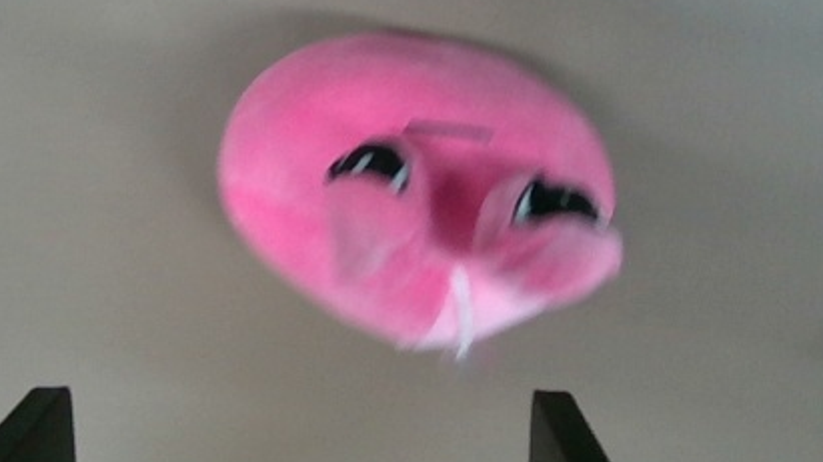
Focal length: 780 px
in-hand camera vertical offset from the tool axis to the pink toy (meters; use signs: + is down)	-0.040
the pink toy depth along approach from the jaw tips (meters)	0.120
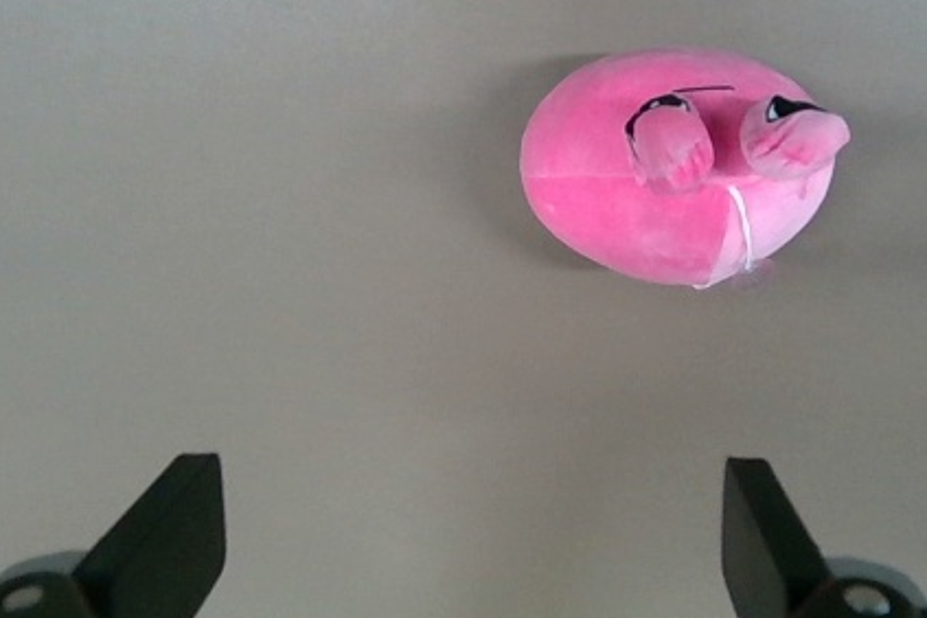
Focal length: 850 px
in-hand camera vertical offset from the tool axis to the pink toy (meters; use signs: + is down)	-0.049
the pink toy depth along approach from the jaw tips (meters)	0.274
